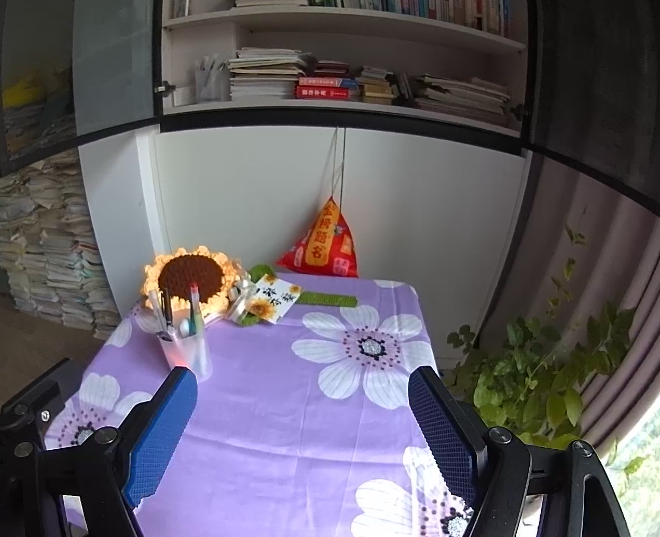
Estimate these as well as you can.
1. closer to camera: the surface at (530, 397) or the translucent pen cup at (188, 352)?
The translucent pen cup at (188, 352) is the nearer one.
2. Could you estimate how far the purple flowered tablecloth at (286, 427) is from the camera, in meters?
Approximately 0.385 m.
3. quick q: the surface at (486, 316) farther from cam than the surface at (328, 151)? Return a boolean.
true
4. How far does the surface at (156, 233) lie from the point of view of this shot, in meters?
It's roughly 0.850 m from the lens.
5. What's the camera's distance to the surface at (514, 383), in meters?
Around 0.580 m.
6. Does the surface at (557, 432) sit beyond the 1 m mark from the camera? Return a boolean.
false
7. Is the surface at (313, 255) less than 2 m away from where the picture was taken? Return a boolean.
true
